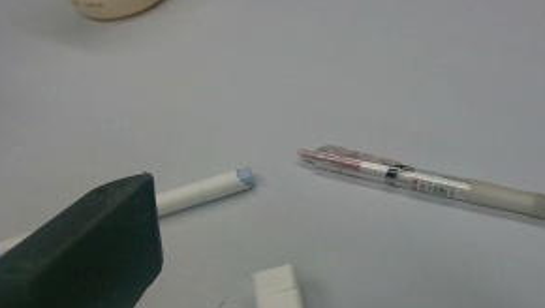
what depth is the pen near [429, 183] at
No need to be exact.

201 millimeters

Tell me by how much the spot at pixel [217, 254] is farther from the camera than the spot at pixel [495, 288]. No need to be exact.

44 millimeters

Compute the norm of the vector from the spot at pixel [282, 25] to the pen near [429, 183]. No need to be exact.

204 millimeters

